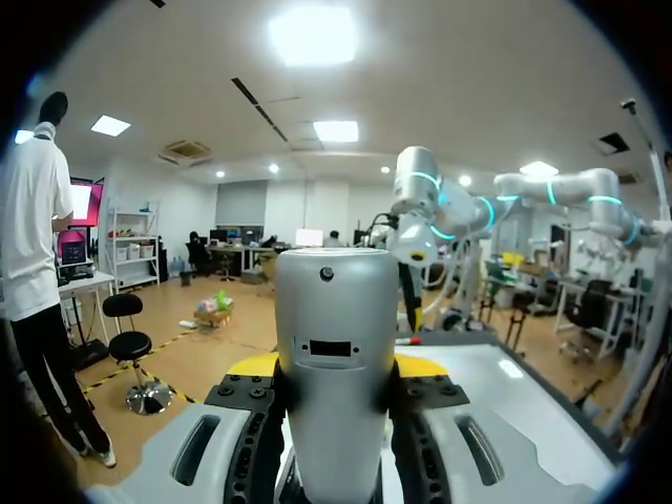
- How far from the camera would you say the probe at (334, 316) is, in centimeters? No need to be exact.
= 7
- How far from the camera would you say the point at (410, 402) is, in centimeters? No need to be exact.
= 6
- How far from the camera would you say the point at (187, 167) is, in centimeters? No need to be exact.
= 366
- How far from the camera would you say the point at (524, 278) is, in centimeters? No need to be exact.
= 306
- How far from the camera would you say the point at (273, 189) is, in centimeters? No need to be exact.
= 499
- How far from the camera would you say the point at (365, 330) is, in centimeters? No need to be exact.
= 7
